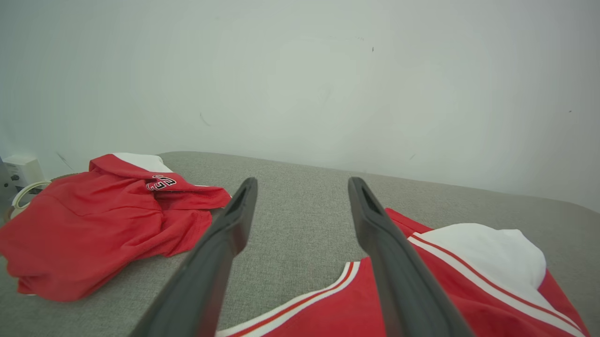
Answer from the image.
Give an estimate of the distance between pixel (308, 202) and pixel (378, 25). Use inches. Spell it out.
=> sixteen inches
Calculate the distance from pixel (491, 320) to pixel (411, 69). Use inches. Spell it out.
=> twenty inches
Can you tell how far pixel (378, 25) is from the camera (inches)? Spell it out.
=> nineteen inches
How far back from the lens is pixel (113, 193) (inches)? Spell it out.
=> ten inches
